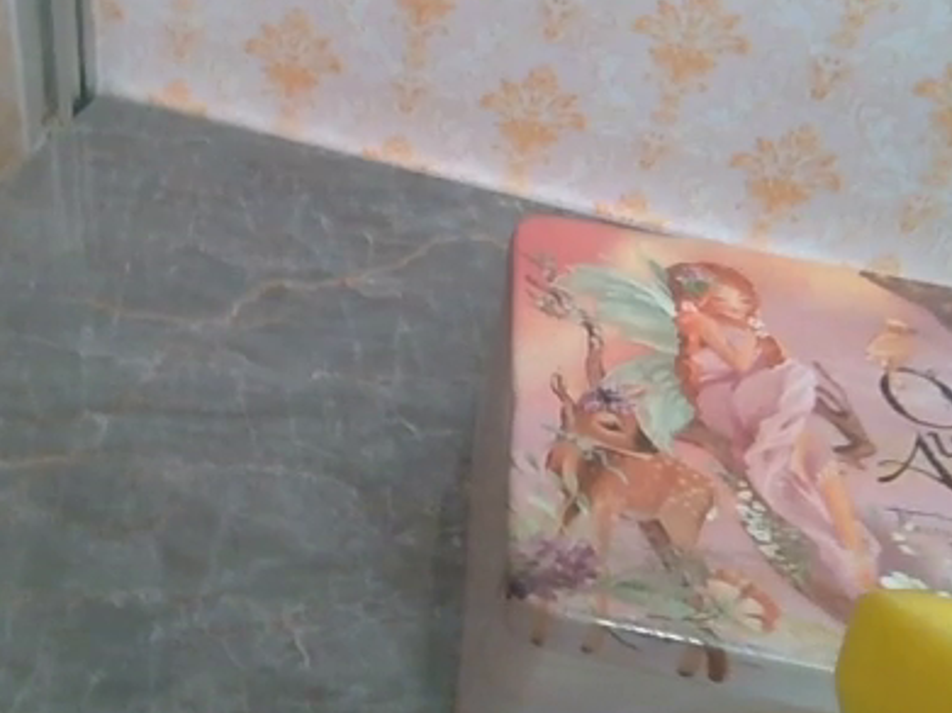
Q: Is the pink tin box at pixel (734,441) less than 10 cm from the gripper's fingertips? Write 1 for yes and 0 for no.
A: 0
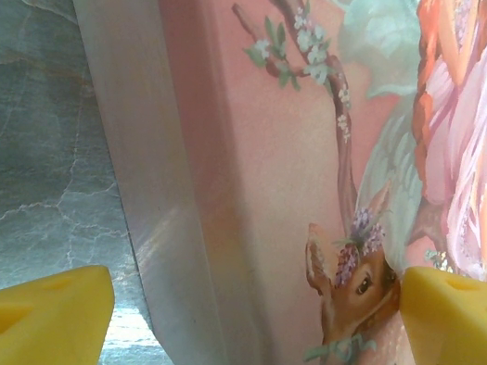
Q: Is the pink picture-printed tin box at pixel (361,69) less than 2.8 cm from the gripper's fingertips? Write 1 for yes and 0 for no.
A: 0
